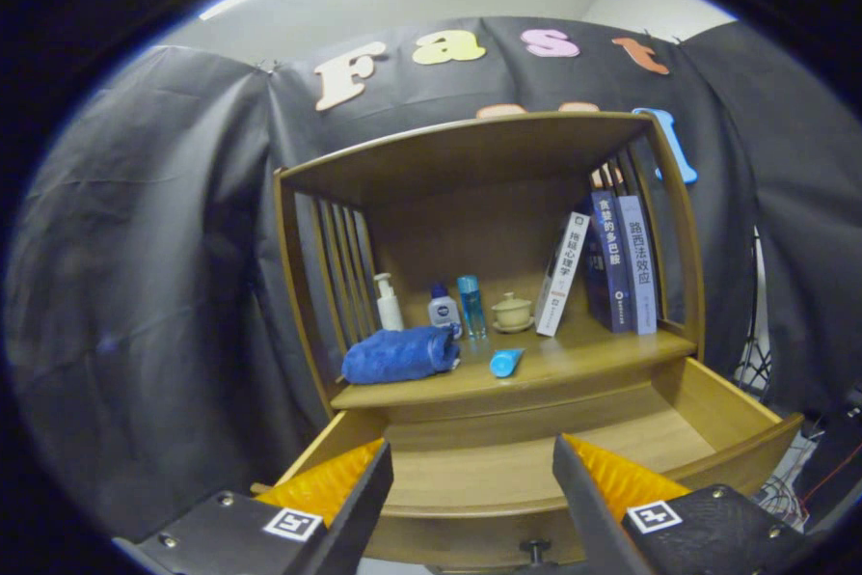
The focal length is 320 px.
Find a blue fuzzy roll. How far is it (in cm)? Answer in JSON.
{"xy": [399, 356], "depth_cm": 47.6}
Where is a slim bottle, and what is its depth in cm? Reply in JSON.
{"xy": [468, 284], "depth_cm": 66.4}
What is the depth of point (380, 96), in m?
0.669
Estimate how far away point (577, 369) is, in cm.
41.6
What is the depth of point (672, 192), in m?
0.332
